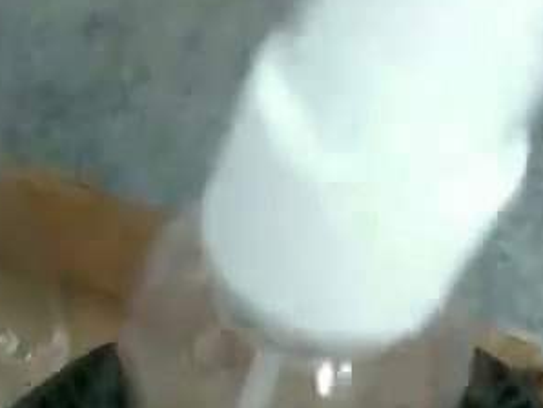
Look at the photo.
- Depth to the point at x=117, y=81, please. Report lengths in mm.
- 209 mm
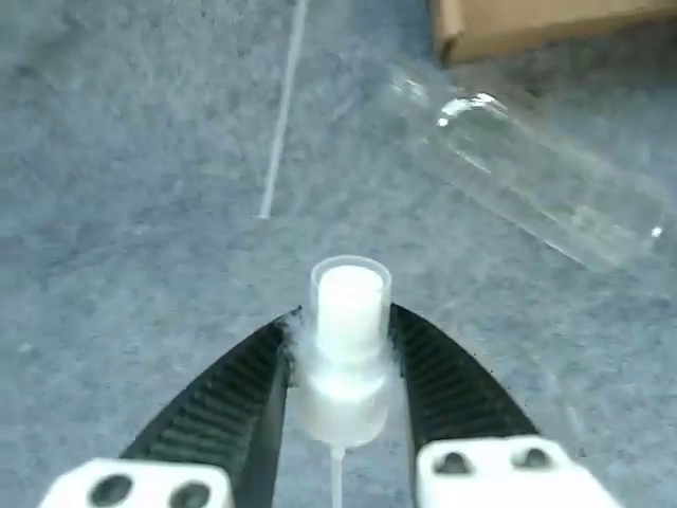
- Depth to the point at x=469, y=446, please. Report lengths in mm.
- 80 mm
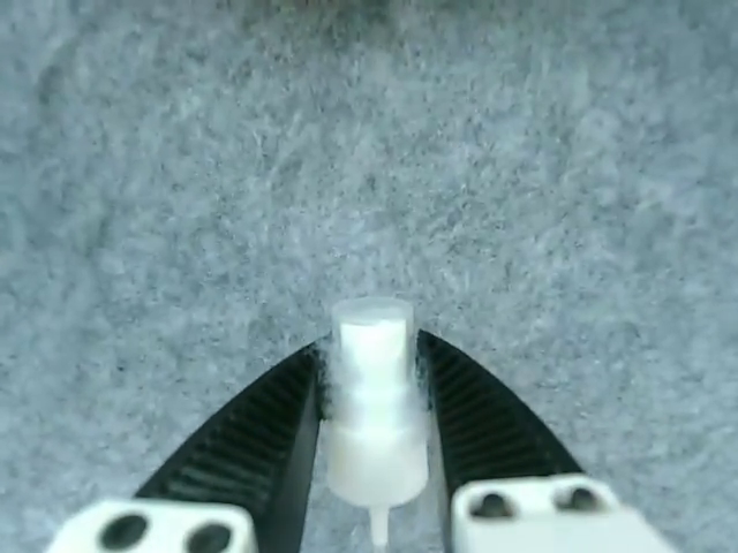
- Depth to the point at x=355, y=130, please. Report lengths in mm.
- 127 mm
